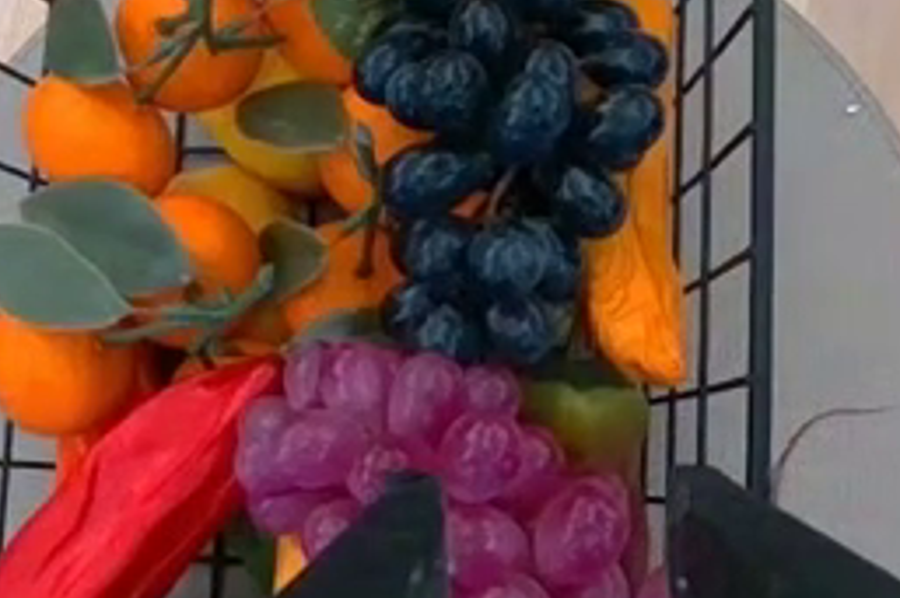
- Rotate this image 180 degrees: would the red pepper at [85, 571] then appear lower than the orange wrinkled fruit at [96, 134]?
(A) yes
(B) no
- (B) no
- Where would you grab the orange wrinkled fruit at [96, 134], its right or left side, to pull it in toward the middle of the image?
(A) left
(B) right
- (B) right
